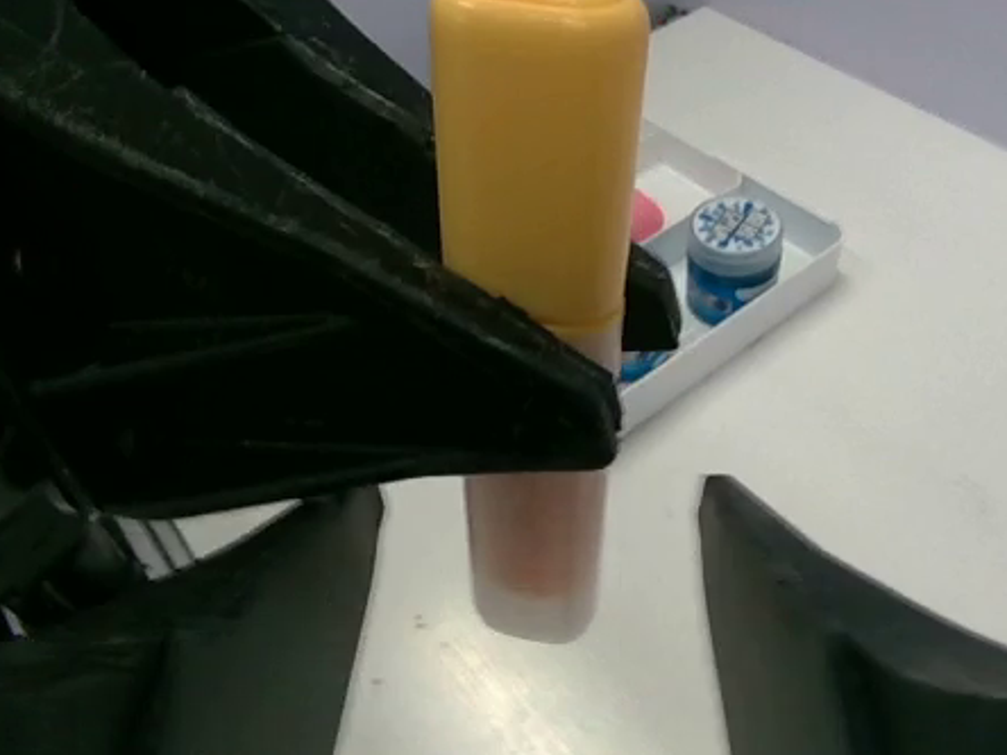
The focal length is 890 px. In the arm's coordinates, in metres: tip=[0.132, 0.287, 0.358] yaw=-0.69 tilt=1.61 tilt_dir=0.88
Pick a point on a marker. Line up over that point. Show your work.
Marker: pixel (538, 139)
Spot straight below the gripper: (533, 495)
Offset right in the picture ≈ 0.011 m
Offset up in the picture ≈ 0.000 m
Picture right, in the arm's axes = (cos(yaw), sin(yaw)) = (cos(-0.69), sin(-0.69)) = (0.771, -0.637)
Picture up, in the arm's axes = (-sin(yaw), cos(yaw)) = (0.637, 0.771)
Move = offset right × picture right + offset up × picture up = 0.011 × (0.771, -0.637) + 0.000 × (0.637, 0.771) = (0.008, -0.007) m
New position = tip + move = (0.132, 0.287) + (0.008, -0.007) = (0.140, 0.280) m
Distance to move = √(0.008² + (-0.007)²) = 0.011 m
Lined up already (within 0.02 m)? 0.011 < 0.02, so yes
